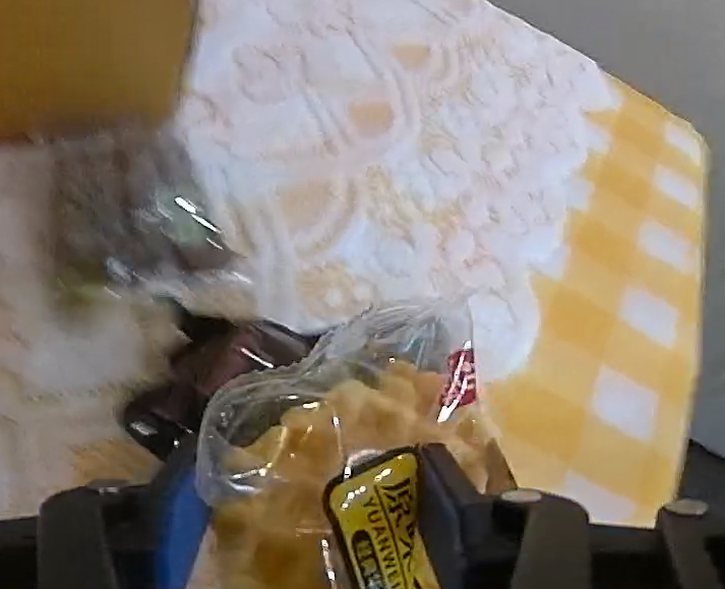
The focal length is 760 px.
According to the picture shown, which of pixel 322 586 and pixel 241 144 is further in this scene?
pixel 241 144

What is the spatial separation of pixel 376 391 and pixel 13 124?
0.670 feet

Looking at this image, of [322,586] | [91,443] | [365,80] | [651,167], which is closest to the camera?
[322,586]

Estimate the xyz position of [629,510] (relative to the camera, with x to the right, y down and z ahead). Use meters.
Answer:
(0.102, 0.082, 0.269)

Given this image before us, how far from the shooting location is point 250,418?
13.6cm

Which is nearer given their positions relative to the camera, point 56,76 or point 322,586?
point 322,586

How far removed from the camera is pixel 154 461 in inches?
8.87

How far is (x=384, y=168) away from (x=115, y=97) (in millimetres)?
122

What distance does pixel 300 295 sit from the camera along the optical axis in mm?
282

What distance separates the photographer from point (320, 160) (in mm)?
329

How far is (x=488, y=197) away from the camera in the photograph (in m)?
0.348

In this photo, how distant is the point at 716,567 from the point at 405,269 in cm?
23.2

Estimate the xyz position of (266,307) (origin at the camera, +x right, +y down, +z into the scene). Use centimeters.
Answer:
(-3.4, 0.5, 27.3)

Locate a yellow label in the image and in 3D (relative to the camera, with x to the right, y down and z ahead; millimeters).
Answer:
(400, 562), at (7, 46, 125)

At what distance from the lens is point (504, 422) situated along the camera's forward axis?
0.277 meters

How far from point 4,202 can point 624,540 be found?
9.86 inches

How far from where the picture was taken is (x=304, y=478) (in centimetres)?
12.9

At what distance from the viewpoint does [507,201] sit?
351 mm
